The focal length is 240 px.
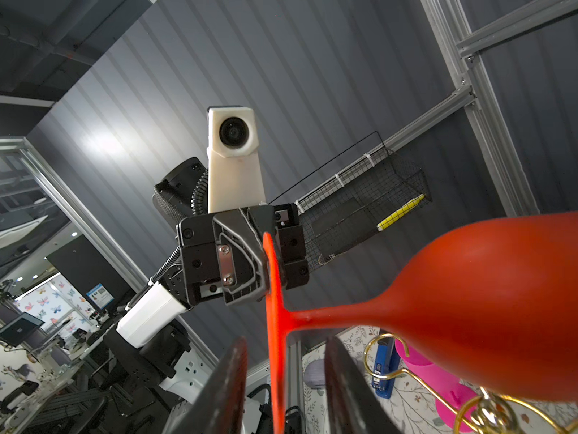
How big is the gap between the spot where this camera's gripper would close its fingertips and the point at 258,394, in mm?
763

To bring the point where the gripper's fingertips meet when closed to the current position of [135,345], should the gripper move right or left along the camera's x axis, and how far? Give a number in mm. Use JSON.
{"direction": "left", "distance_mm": 249}

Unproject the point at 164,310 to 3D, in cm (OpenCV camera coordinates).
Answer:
(-17.6, 12.3, 34.4)

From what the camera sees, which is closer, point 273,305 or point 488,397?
point 273,305

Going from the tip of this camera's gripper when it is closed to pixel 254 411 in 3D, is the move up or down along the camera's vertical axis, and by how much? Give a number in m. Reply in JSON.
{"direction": "down", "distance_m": 0.319}

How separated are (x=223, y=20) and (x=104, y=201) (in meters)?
0.55

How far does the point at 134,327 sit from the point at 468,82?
2.713ft

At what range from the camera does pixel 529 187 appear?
62.5 cm

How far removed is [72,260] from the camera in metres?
0.76

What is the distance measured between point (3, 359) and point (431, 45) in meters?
4.20

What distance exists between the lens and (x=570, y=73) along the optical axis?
1.330 feet

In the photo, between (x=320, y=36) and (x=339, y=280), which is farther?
(x=339, y=280)

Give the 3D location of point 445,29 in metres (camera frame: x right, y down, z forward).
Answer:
(0.353, -0.396, 0.544)

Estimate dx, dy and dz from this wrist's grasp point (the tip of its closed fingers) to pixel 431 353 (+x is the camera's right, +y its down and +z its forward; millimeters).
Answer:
(63, 6, 10)

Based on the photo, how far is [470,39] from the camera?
50.7cm

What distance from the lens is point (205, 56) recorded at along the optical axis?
0.57 metres

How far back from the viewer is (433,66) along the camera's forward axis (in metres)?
0.58

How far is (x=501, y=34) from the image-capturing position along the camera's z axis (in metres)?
0.44

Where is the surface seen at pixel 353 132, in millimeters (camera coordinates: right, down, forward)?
(165, -204, 625)

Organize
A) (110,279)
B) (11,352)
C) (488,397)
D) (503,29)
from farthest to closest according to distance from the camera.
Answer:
(11,352), (110,279), (503,29), (488,397)

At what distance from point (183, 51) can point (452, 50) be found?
630 mm

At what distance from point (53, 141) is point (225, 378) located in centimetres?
86.4

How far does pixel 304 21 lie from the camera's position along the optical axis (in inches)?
21.79

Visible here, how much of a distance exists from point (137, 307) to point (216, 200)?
281mm

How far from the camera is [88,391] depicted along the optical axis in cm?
248.7

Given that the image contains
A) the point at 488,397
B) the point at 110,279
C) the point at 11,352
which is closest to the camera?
the point at 488,397

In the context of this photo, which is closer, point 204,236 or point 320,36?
point 204,236
